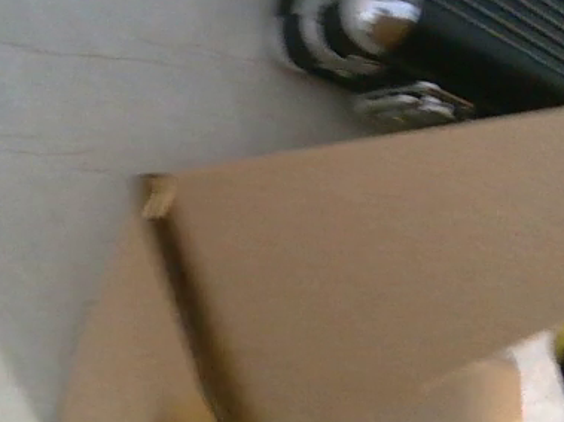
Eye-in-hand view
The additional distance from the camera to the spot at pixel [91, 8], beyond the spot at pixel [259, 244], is 0.108 meters.
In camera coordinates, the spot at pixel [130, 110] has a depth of 0.195 meters.
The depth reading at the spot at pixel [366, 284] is 0.083 meters.
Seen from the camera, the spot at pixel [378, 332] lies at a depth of 0.081 meters.
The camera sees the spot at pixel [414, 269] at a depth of 0.087 meters.
